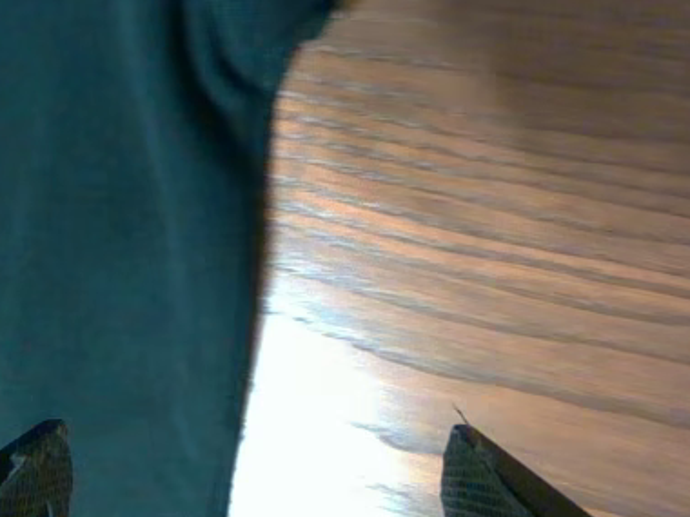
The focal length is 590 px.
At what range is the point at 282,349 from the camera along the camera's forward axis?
0.178m

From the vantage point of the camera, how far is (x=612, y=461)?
0.587ft

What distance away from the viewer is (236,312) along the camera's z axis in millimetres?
176

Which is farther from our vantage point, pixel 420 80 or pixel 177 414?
pixel 177 414

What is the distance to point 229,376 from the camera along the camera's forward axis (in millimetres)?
181

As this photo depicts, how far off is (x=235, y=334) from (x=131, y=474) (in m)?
0.063

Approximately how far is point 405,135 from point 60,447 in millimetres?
117

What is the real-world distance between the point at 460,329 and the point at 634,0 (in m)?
0.094

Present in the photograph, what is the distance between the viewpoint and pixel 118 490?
192 millimetres

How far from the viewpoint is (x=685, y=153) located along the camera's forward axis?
6.35 inches

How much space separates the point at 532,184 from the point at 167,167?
0.102 metres

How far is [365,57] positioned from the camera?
0.526 feet

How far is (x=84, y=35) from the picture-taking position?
0.534 feet

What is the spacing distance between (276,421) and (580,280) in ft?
0.316

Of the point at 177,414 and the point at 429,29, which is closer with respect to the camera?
the point at 429,29

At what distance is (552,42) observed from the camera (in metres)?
0.158

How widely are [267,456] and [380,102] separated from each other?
113 millimetres

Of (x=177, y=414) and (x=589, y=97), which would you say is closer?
(x=589, y=97)

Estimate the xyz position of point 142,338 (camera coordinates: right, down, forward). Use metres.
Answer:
(-0.064, 0.025, 0.180)

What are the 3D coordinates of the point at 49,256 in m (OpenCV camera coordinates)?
(-0.094, -0.001, 0.176)

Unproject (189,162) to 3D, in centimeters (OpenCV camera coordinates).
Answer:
(-4.6, -2.8, 16.8)
